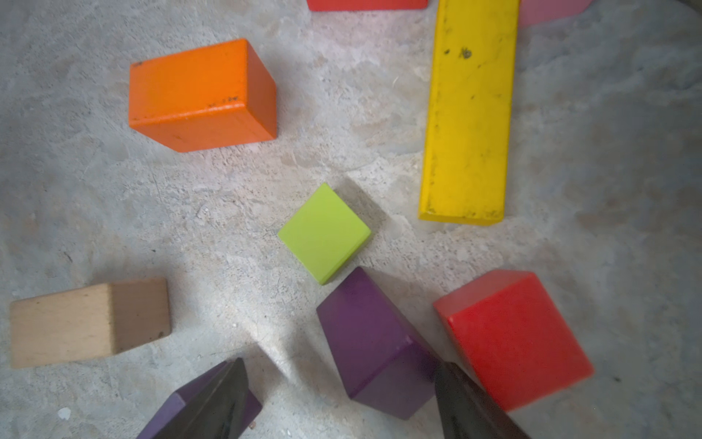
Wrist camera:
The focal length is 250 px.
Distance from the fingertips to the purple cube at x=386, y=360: 22 mm.
